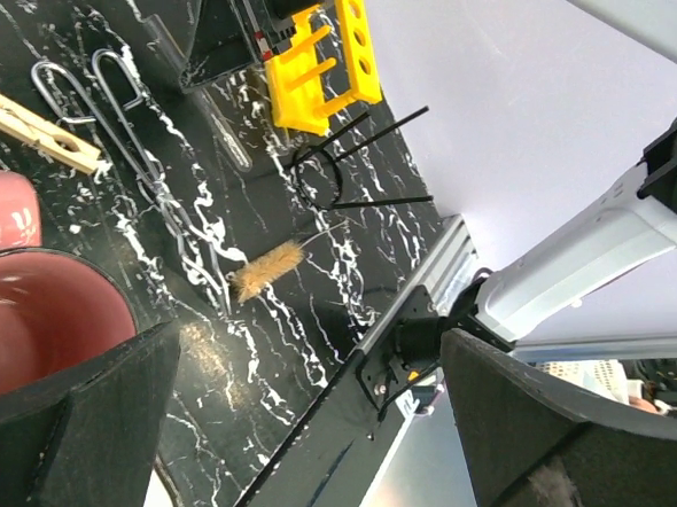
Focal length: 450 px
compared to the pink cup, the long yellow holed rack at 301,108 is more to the right in this shot.
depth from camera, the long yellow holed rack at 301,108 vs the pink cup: farther
